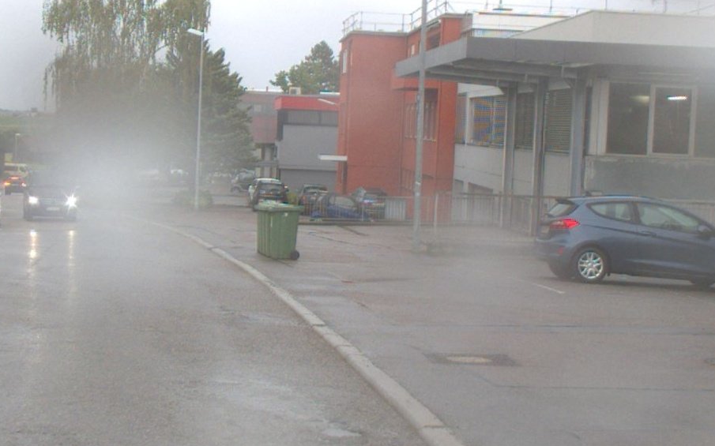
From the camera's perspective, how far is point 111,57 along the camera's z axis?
68.7m

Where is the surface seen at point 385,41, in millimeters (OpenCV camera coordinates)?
(1543, -9529, 70427)

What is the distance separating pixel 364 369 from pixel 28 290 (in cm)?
887

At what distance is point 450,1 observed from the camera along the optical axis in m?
57.8

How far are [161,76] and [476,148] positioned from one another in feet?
66.5

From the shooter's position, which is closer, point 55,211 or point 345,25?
point 55,211

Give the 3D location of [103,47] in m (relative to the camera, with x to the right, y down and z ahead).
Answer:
(-12.67, -8.32, 62.65)

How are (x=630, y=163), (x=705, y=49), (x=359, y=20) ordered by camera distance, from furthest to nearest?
(x=359, y=20) > (x=630, y=163) > (x=705, y=49)

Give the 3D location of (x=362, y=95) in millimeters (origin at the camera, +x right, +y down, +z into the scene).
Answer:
(226, -6719, 70549)

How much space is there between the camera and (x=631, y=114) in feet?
119

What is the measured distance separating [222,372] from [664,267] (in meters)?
12.8

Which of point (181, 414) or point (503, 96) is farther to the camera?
point (503, 96)

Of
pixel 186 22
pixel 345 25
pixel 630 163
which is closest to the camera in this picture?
pixel 630 163

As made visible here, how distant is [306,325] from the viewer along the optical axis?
1432cm

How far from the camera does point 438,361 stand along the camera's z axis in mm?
11163

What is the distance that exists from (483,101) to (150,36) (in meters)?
23.4

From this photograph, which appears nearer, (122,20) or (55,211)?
(55,211)

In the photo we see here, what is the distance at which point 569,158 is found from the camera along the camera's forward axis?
38275 millimetres

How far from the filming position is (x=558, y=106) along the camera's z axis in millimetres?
39909

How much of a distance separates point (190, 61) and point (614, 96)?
34.4 m

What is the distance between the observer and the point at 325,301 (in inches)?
655

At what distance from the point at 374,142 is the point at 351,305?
54794mm

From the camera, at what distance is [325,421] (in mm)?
8704
